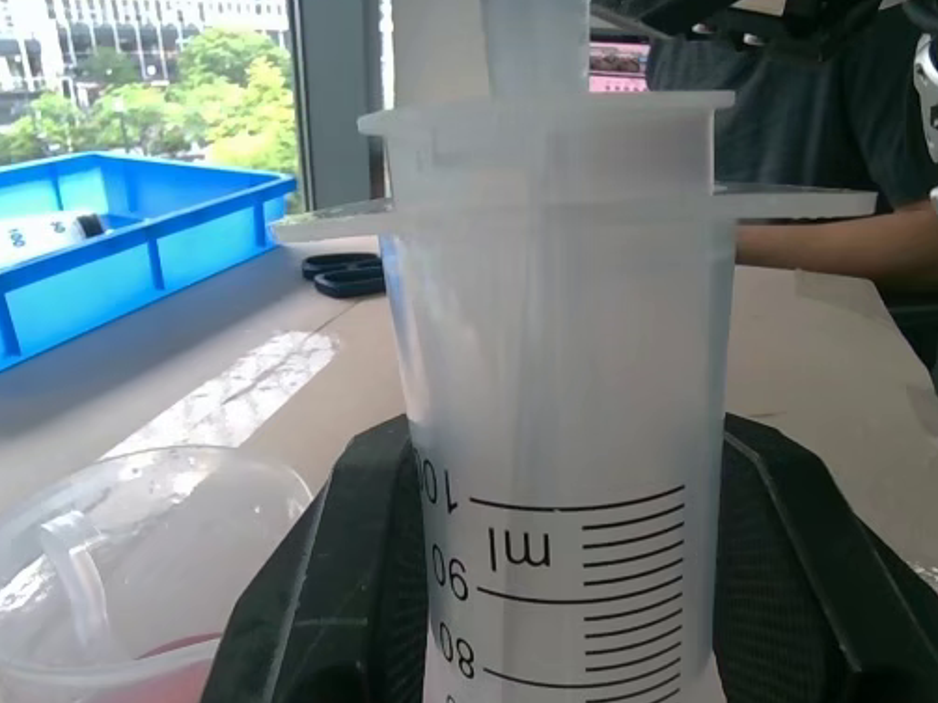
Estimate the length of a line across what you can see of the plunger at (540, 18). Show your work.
Physical size: about 1.0 cm
Edge pixels: (484, 21), (588, 17)
Size in pixels = sqrt((588 - 484)^2 + (21 - 17)^2) = 104 px
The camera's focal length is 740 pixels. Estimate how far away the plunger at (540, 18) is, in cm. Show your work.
Distance from the camera = focal length * physical size / size in pixels = 740 * 1.0 / 104 = 7.1 cm
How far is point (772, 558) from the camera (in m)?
0.071
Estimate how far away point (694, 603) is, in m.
0.082
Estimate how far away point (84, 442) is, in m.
0.345
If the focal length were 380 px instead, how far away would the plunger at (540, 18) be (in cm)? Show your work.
Distance from the camera = focal length * physical size / size in pixels = 380 * 1.0 / 104 = 3.7 cm
